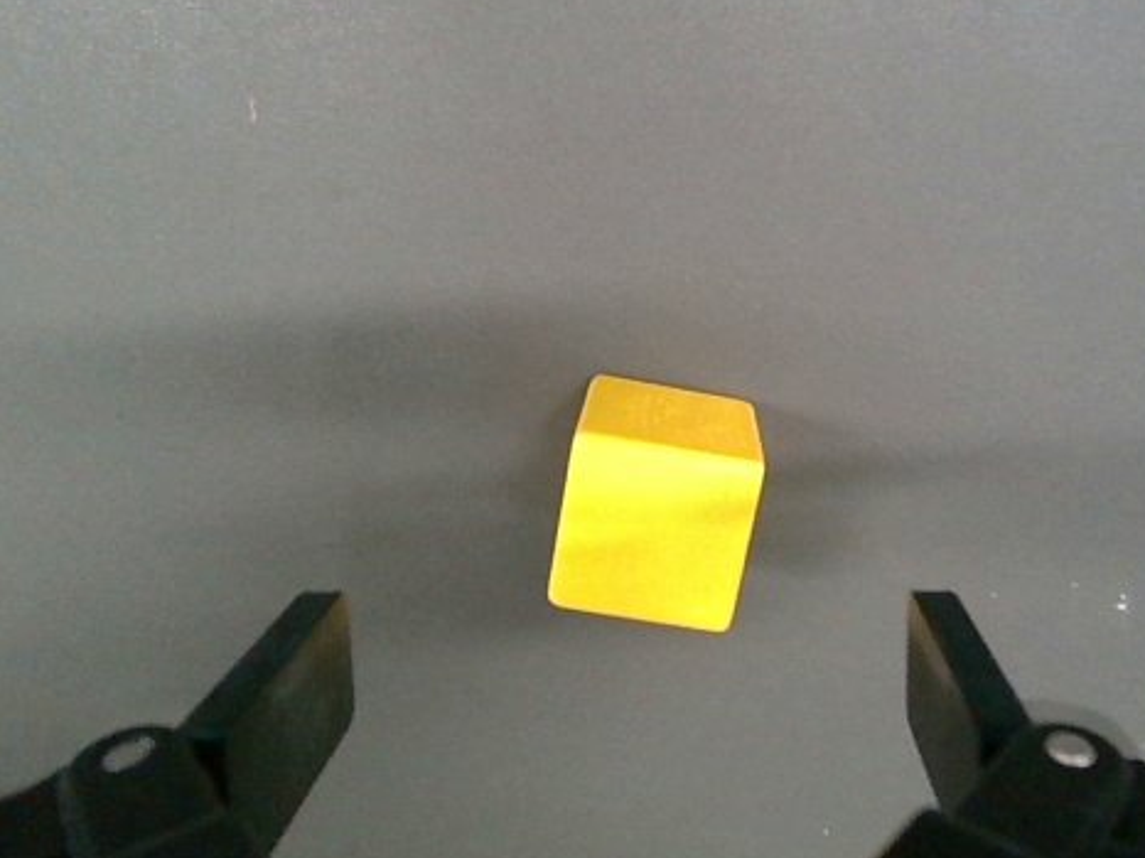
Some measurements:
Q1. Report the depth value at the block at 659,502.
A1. The camera is 24.2 centimetres from the block at 659,502.

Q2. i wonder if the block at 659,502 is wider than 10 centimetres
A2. no

